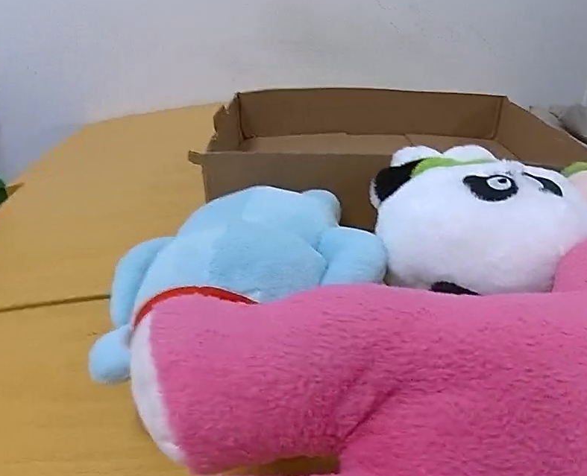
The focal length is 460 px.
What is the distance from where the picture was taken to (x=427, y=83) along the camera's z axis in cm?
105.5

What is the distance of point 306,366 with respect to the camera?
0.156m

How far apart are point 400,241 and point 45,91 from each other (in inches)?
44.24

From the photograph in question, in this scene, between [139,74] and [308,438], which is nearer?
[308,438]

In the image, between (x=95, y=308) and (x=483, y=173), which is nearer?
(x=483, y=173)

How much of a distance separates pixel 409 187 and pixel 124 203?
0.392 m

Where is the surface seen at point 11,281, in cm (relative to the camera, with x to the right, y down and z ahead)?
(-30.6, 2.6, 42.7)

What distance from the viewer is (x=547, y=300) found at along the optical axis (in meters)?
0.174

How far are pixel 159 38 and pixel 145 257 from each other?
885 millimetres

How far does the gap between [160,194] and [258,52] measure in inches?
23.53

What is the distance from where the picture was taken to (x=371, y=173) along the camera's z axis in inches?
16.03

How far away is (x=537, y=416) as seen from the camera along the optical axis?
0.419 feet

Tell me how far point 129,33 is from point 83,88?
178 millimetres

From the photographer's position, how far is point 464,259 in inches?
9.91

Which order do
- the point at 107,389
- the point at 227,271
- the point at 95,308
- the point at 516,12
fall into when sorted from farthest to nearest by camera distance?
1. the point at 516,12
2. the point at 95,308
3. the point at 107,389
4. the point at 227,271

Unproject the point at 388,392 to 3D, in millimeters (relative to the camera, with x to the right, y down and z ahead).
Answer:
(33, 55, 153)

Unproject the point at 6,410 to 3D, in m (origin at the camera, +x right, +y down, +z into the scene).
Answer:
(-0.219, 0.106, 0.273)

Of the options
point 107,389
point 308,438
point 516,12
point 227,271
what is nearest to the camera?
point 308,438

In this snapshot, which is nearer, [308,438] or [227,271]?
[308,438]

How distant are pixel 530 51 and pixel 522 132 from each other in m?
0.523

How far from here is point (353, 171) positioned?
40.7cm

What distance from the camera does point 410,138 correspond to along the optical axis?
0.713 metres

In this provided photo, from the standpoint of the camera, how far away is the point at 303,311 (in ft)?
0.575
